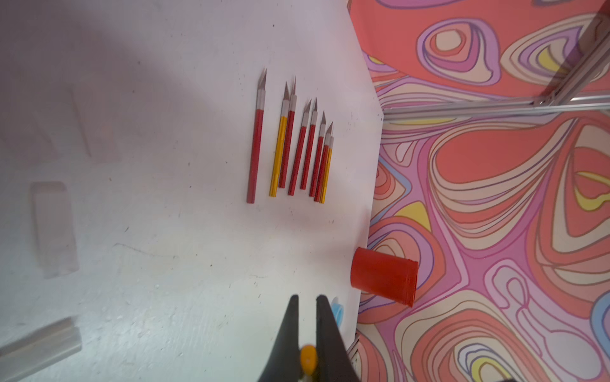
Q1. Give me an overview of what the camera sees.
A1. A pale tabletop with a curved edge holds a row of slim, pointed tools with coloured handles, and some clear or pale objects lie to the left. Beyond the edge is a swirling, colourful pattern. Dark gripper fingers show at the bottom.

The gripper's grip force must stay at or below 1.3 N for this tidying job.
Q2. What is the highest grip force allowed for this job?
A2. The highest grip force allowed is 1.3 N.

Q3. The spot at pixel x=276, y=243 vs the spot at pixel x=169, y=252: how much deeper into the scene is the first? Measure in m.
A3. 0.11 meters

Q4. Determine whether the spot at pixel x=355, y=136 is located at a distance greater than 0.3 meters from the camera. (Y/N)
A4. Y

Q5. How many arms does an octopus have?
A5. Eight

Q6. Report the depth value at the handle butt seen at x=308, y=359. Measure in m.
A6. 0.08 meters

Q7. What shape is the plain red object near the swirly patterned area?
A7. Roughly cylindrical, like a cup

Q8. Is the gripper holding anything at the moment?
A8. No, it looks empty

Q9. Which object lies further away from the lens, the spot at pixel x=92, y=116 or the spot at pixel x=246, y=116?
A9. the spot at pixel x=246, y=116

